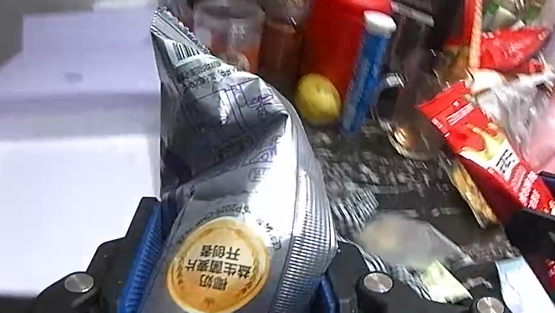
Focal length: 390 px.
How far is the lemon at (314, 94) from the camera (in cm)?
45.4
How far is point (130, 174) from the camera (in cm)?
36.3
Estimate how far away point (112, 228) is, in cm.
30.7
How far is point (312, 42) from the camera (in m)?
0.483
